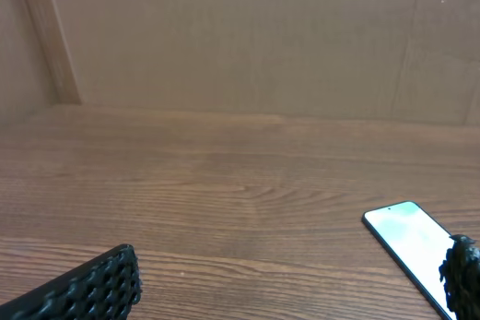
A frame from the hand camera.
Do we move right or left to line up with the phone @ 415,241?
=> right
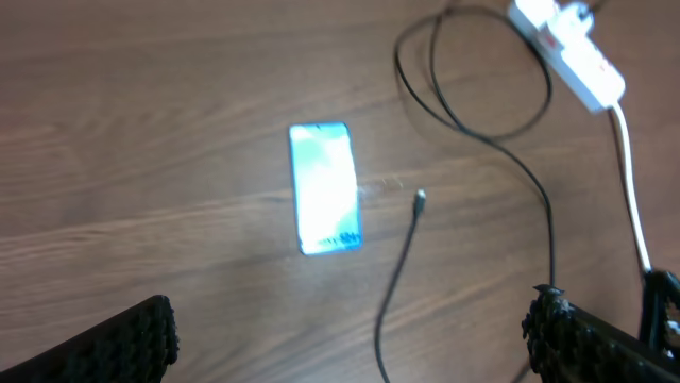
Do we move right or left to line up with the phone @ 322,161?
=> left
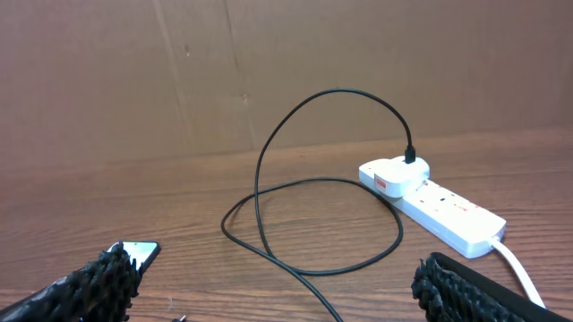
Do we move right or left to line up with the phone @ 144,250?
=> left
